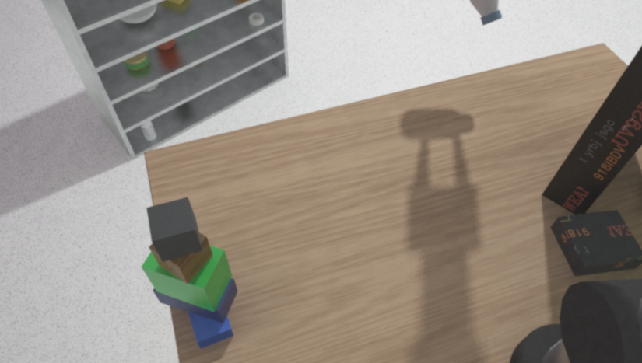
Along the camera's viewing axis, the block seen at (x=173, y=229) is 0.424 meters out.
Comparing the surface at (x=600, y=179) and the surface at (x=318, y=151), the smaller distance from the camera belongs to the surface at (x=600, y=179).
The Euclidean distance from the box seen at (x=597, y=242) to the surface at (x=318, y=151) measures 0.395 meters.
